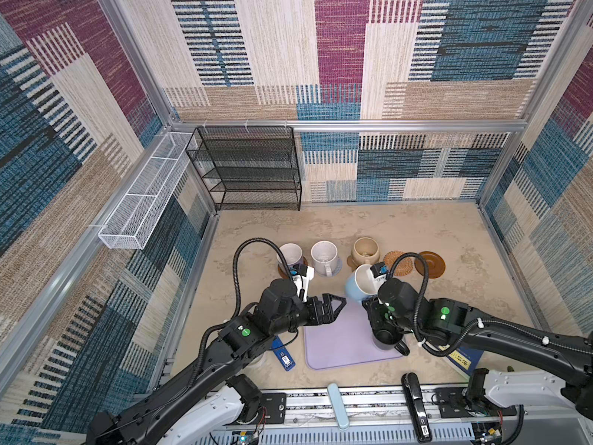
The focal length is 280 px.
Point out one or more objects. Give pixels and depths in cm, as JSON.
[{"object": "black stapler on rail", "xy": [409, 381], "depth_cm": 74.3}]
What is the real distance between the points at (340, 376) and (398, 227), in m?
0.591
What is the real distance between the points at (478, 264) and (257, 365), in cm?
82.0
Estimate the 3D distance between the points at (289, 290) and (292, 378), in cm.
37.6
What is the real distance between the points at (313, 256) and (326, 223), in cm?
25.4
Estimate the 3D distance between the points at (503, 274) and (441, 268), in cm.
22.2
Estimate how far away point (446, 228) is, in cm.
112.9
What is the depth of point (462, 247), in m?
1.074
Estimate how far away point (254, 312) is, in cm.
57.6
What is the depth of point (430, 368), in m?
0.813
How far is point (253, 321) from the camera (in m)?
0.582
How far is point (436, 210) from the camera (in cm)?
120.4
